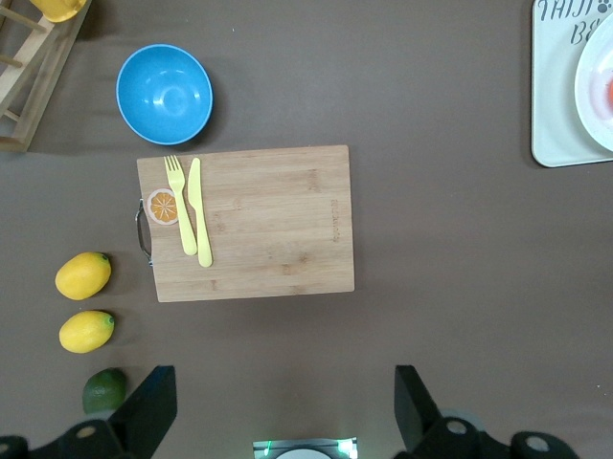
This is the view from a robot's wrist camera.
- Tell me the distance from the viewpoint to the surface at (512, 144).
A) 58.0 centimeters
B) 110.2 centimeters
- A) 58.0 centimeters
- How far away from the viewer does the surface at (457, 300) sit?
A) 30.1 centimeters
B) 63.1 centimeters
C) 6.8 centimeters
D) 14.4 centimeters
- B) 63.1 centimeters
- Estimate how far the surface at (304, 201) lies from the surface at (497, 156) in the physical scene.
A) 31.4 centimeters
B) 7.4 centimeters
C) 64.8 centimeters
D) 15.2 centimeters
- A) 31.4 centimeters
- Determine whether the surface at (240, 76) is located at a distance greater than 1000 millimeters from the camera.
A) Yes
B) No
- B) No
